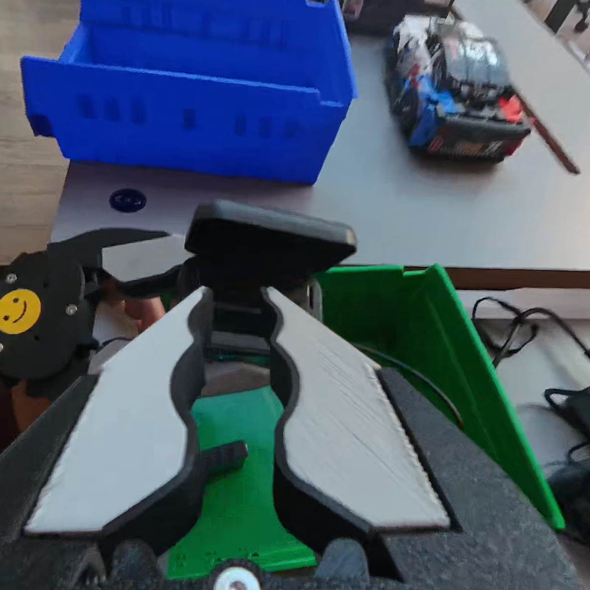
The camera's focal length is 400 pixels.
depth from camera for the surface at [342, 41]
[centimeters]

Close to 43.6 centimeters.

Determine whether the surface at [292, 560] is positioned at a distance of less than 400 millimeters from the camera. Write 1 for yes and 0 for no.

1

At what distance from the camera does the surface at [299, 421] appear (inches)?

About 3.2 inches.

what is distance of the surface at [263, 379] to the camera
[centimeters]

The surface at [263, 379] sits about 20.0 centimeters away.

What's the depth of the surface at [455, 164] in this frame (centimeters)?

Its depth is about 53.2 centimeters.

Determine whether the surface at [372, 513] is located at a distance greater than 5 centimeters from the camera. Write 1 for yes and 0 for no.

1

